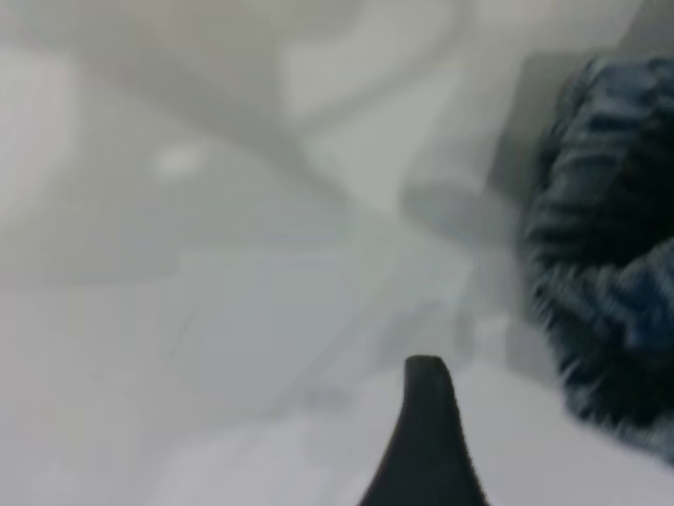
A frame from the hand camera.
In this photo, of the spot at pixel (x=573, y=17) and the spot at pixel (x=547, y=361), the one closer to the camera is the spot at pixel (x=573, y=17).
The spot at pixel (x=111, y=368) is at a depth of 190 mm.
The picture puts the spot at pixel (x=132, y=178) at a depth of 178 mm.
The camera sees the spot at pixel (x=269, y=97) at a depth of 184 mm.
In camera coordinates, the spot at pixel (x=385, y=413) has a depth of 226 mm.
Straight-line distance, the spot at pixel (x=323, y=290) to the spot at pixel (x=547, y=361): 95 mm.
